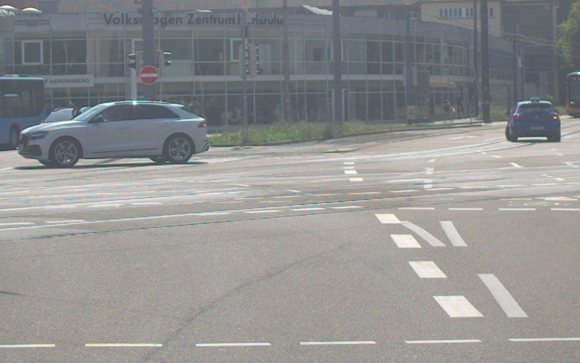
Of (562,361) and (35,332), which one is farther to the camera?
(35,332)

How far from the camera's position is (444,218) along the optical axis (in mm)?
22357

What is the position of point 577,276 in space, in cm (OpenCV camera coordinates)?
(263, 86, 1622)

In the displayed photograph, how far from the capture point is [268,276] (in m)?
16.1

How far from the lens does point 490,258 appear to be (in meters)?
17.9

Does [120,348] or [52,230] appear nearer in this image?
[120,348]

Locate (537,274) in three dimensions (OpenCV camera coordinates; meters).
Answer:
(2.28, 0.85, 16.32)

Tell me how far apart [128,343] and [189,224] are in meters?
10.0

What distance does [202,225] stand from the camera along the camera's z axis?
21350 mm

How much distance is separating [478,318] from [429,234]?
7.38 m

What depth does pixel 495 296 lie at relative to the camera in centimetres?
1450

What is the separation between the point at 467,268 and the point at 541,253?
1.70m

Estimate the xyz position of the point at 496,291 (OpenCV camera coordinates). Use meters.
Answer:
(1.75, 0.92, 14.96)

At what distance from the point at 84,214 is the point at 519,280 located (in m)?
9.55

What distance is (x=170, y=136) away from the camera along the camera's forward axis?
45.6 metres

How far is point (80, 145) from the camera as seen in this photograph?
1766 inches

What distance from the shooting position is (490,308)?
45.3ft

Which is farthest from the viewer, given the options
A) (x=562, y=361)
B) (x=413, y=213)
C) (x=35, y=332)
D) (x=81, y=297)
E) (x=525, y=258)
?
(x=413, y=213)

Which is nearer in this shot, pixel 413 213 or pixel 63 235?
pixel 63 235

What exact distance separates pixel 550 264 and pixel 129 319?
5.73m

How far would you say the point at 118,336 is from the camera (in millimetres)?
11961

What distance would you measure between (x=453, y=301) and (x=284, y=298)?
136 cm

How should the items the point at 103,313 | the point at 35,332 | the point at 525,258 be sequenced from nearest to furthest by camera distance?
the point at 35,332 < the point at 103,313 < the point at 525,258
